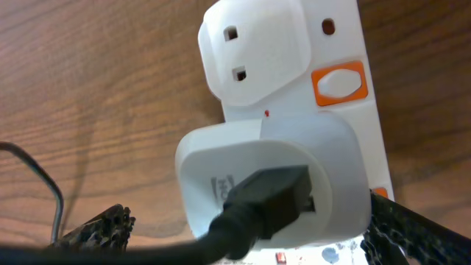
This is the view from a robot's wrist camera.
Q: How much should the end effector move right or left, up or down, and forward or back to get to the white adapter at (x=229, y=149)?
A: That's 0.1 cm to the left, 3.4 cm up and 0.4 cm back.
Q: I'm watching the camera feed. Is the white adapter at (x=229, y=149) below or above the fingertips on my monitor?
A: The white adapter at (x=229, y=149) appears above the fingertips in the picture.
